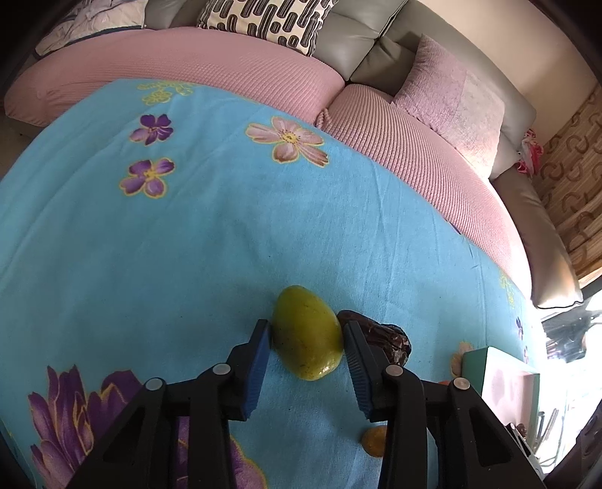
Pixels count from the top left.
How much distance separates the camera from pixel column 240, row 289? 13.2 centimeters
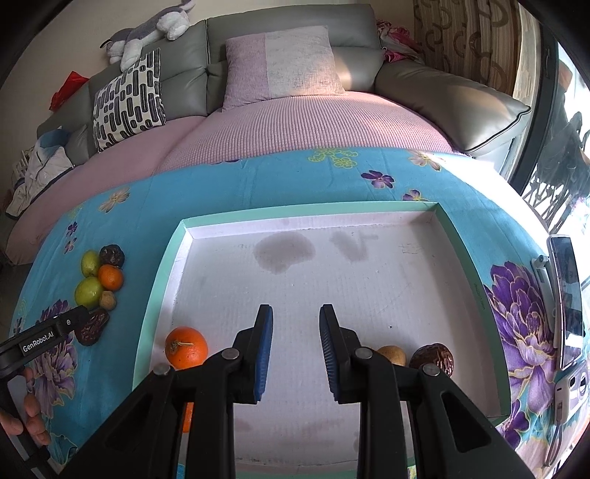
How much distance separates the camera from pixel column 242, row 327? 17.9 centimeters
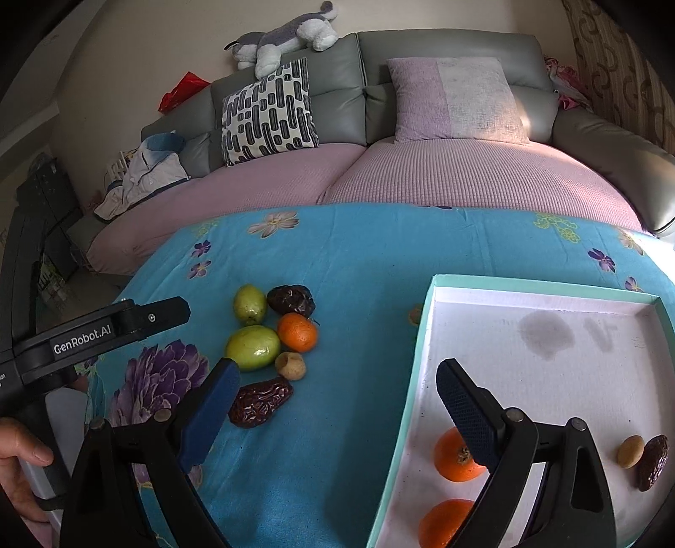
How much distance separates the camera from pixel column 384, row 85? 71.6 centimeters
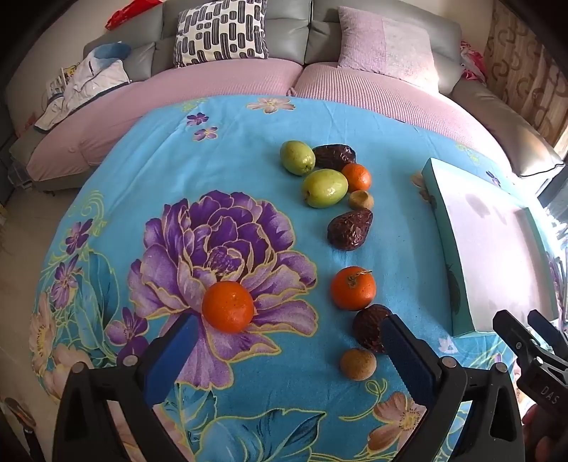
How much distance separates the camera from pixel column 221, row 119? 30.4 centimeters
